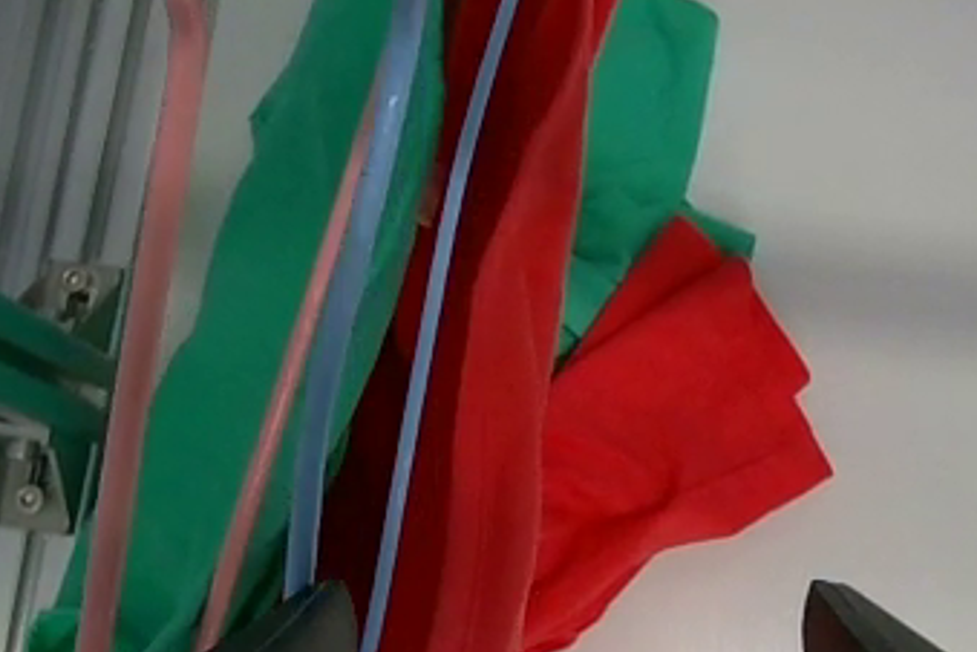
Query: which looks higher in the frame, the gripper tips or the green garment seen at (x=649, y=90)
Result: The green garment seen at (x=649, y=90) is higher in the frame.
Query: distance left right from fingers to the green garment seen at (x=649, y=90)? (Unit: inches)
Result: It's 1.2 inches to the right.
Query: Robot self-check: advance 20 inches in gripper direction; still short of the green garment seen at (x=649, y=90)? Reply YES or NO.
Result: NO
